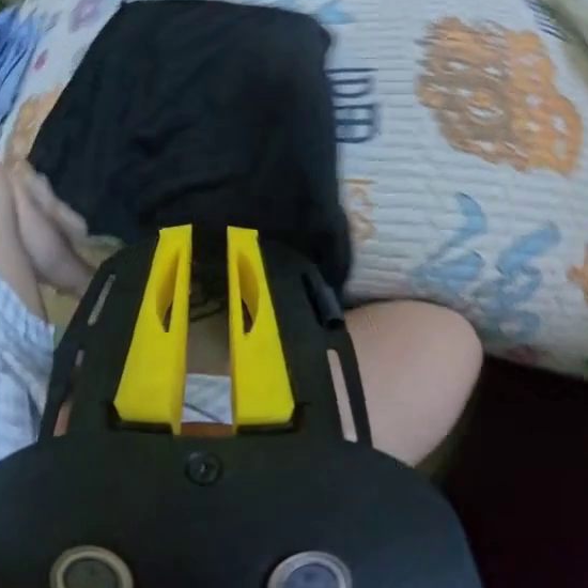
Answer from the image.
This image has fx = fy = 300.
the surface at (56, 254) vs the surface at (333, 36) depth delta = 172 millimeters.
3D dist the surface at (123, 98) to the surface at (333, 36) = 266 millimeters.
depth at the surface at (388, 287) = 257 millimeters.
est. distance the surface at (14, 219) to the surface at (56, 254) = 101 millimeters.
the surface at (123, 98) camera depth = 280 millimeters.
closest between the surface at (282, 91) and the surface at (14, 219) = The surface at (282, 91).
the surface at (144, 354) camera range = 67 millimeters.
